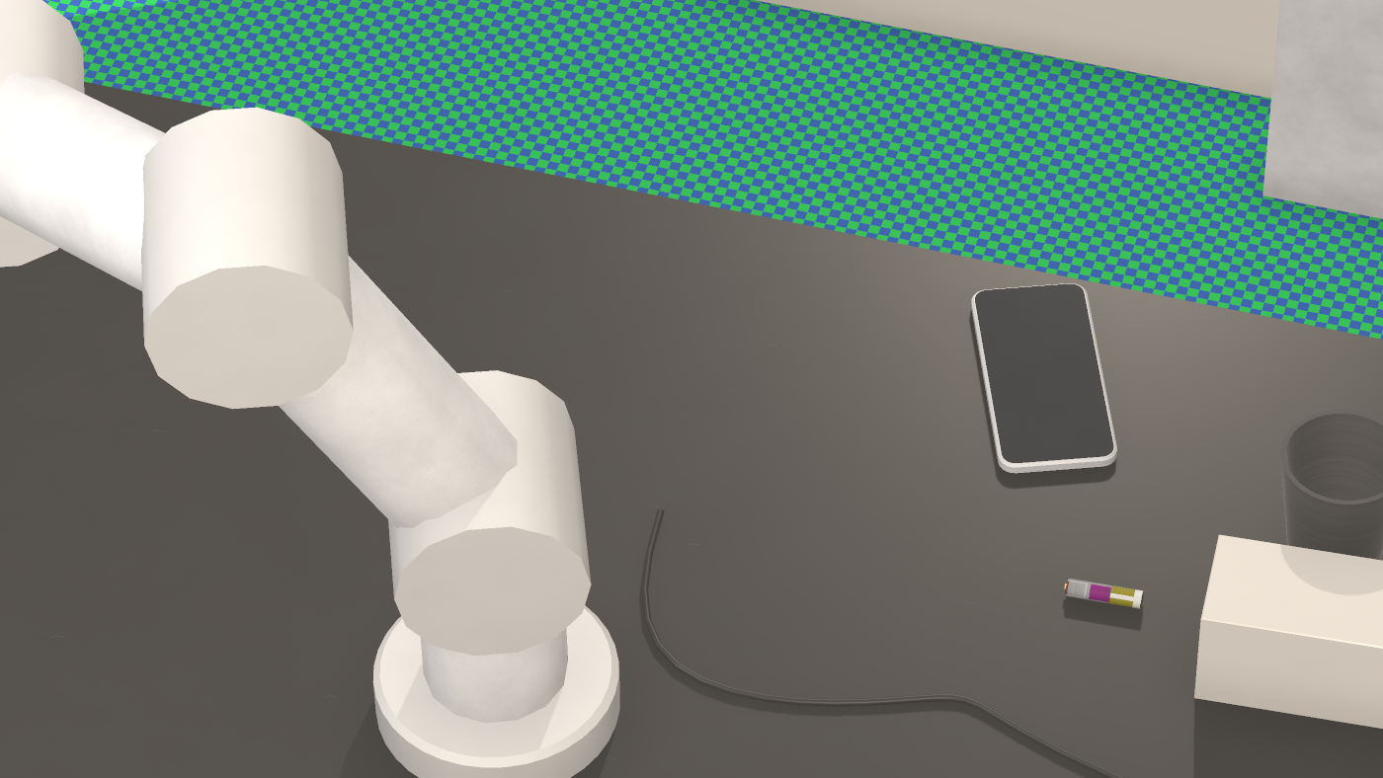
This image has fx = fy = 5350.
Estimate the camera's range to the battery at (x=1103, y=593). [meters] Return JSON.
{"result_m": 3.07}

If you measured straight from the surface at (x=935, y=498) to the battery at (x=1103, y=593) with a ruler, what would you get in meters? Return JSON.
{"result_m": 0.13}

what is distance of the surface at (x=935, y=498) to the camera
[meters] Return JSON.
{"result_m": 3.13}

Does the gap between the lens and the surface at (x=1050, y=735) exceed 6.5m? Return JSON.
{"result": false}

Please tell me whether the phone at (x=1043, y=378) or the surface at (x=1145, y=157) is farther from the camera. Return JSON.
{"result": "surface at (x=1145, y=157)"}

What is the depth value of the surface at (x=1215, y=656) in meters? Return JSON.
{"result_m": 2.99}

